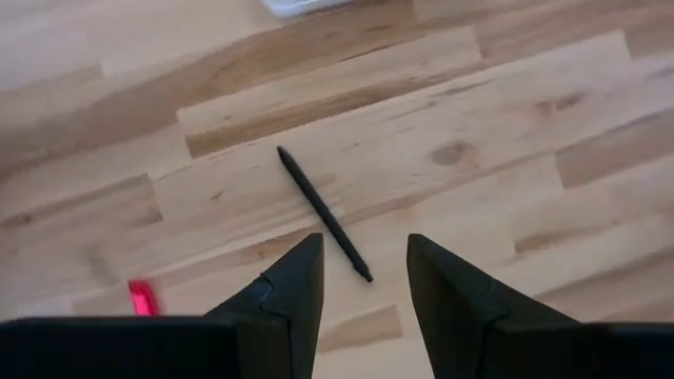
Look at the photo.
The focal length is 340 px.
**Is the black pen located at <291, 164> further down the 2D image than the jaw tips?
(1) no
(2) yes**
1

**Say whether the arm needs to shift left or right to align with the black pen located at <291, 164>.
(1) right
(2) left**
2

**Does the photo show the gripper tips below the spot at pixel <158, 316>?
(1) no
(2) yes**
1

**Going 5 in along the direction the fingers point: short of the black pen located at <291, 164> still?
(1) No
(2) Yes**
2

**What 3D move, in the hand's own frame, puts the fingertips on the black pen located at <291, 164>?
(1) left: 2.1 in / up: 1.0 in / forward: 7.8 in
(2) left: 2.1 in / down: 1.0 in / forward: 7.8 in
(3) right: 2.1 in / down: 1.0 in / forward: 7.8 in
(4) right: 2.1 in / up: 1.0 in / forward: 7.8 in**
2

